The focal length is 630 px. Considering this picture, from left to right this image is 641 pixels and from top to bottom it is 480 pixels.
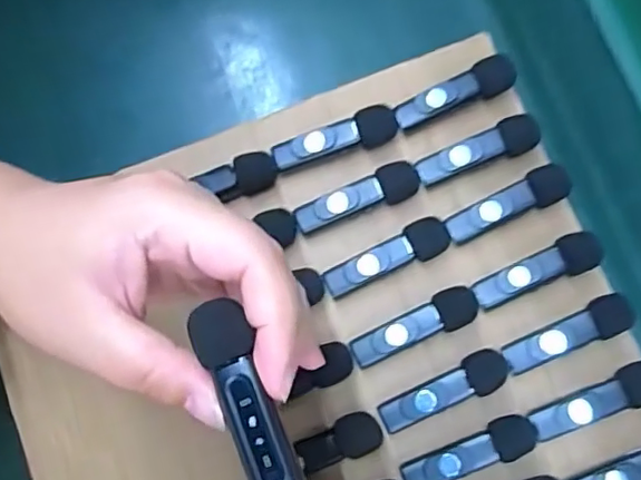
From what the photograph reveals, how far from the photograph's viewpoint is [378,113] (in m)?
0.32

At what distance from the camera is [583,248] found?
29.4 cm

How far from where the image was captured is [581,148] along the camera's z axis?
1.044 feet

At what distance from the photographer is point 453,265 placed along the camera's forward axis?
0.32 metres

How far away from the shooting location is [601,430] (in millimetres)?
287

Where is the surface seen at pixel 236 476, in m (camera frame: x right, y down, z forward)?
(-0.040, 0.117, 0.306)

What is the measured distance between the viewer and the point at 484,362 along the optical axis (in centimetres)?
28.9

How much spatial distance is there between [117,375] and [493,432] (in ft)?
0.57

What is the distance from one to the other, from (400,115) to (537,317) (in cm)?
12.4

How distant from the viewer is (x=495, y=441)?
0.28 meters

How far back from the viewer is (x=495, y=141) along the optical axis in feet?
1.03

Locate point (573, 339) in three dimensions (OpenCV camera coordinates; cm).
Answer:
(12.1, 4.7, 28.7)

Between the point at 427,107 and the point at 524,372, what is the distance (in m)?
0.14

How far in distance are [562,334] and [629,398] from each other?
1.65 inches

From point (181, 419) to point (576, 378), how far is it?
19.6cm

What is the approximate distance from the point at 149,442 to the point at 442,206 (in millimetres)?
189

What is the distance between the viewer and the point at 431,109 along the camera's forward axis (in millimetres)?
320

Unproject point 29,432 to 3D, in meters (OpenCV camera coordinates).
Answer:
(-0.141, 0.095, 0.312)
